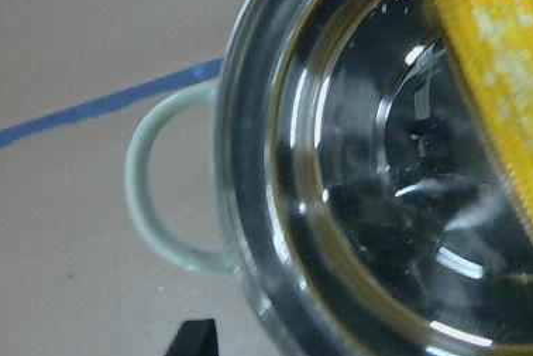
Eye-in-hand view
[request] Distance, please: fingertips to the bright yellow corn cob at pixel (516,45).
[reply] 13.6 centimetres.
